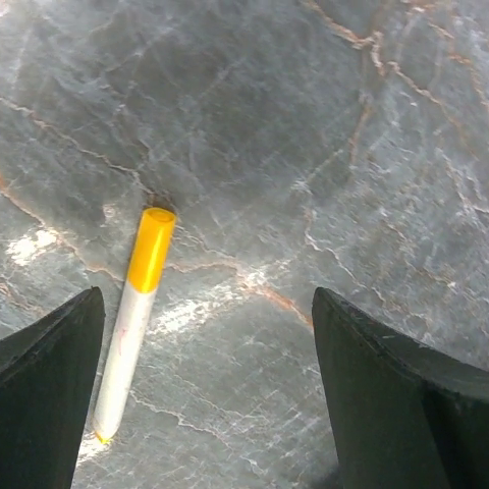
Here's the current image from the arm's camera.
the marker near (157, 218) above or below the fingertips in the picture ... above
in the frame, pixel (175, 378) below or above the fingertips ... below
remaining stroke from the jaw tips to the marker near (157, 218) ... 26 mm
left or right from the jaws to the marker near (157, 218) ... left
